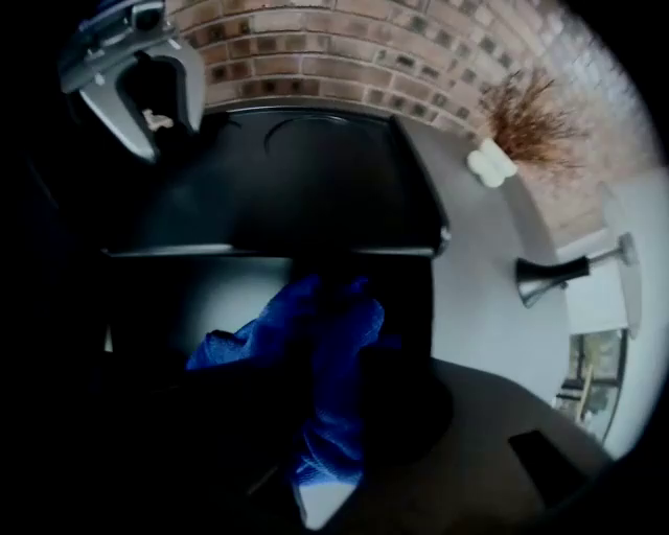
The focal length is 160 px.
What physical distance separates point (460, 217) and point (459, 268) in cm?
12.0

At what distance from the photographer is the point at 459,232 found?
240mm

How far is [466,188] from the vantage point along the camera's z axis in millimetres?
275

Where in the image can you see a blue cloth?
[251,335]

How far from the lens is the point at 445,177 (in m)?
0.294

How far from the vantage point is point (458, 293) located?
19.6 centimetres

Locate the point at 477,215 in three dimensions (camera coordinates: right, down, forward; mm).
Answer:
(334, -116, 287)

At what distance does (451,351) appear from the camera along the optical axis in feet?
0.540

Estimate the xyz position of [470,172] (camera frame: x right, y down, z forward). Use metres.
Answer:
(0.291, -0.197, 0.246)

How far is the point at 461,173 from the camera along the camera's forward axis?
0.268 metres

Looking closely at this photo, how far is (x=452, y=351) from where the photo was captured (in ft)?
0.541

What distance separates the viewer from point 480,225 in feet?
0.914
